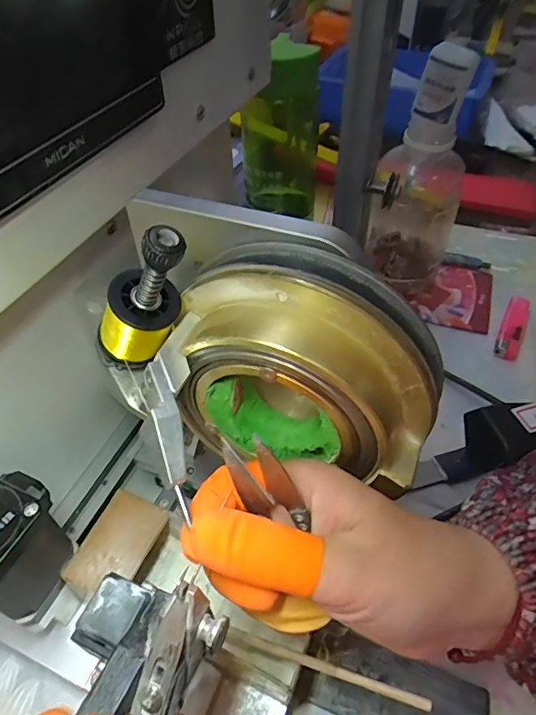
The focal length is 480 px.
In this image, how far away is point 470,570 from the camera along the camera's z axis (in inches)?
6.55

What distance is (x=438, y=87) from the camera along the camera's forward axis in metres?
0.349

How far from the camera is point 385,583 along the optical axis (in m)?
0.155

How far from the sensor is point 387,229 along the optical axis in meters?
0.484

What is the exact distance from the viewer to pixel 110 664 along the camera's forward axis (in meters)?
0.153

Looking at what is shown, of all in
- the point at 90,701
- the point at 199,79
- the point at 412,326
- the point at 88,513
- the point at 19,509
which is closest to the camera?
the point at 90,701

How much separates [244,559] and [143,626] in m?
0.044

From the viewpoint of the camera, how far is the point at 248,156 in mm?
434

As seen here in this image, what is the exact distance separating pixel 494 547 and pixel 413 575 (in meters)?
0.043

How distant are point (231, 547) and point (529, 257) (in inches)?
18.84

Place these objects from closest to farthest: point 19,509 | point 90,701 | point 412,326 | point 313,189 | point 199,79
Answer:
point 90,701
point 412,326
point 19,509
point 199,79
point 313,189

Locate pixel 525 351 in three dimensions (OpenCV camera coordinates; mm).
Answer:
(220, -5, 409)

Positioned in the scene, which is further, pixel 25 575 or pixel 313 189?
pixel 313 189

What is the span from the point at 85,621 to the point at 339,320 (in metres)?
0.139

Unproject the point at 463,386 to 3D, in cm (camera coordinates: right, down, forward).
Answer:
(15.6, 2.3, 38.3)

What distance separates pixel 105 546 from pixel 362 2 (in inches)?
12.59

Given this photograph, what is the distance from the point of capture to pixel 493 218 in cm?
53.9

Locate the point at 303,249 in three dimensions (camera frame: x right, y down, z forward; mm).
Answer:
(13, -40, 179)

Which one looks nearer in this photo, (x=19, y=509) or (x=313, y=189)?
(x=19, y=509)

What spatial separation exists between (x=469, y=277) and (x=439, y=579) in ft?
1.268

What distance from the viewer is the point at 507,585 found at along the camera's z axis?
0.171m

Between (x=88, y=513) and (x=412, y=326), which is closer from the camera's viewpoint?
(x=412, y=326)

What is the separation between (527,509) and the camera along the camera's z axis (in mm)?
189
